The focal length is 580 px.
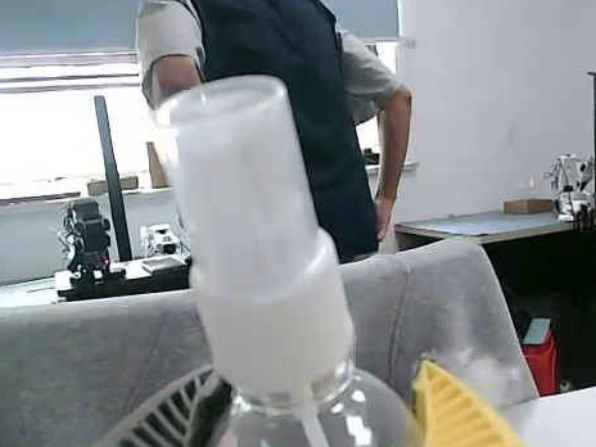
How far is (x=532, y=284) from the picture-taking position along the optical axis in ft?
7.054

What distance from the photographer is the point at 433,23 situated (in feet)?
8.127

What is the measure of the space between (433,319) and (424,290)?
3.2 cm

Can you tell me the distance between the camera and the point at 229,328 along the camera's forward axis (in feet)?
0.320

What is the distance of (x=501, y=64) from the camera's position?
8.443 ft

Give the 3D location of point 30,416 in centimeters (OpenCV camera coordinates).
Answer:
(-21.7, 15.6, 46.3)

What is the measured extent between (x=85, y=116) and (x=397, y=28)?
4.196ft

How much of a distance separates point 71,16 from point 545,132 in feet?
6.595

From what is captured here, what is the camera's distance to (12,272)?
2.028m

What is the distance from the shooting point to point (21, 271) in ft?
6.683

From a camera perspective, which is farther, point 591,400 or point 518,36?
point 518,36

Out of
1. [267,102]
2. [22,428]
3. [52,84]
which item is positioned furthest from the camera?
[52,84]

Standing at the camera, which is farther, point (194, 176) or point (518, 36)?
point (518, 36)

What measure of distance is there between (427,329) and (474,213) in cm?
208.1

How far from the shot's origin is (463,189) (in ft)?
8.454

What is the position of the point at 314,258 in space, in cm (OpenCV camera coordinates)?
(0.3, 0.6, 9.5)

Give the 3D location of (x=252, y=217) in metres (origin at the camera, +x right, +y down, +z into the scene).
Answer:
(-0.007, -0.001, 0.087)

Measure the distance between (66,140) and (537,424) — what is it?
1.950m

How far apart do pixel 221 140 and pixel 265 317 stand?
0.101 ft

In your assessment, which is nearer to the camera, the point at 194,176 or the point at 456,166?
the point at 194,176

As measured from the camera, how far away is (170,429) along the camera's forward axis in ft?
0.336

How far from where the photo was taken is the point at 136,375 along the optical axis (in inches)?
18.79

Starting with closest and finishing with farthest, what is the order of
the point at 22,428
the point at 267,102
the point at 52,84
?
the point at 267,102 < the point at 22,428 < the point at 52,84
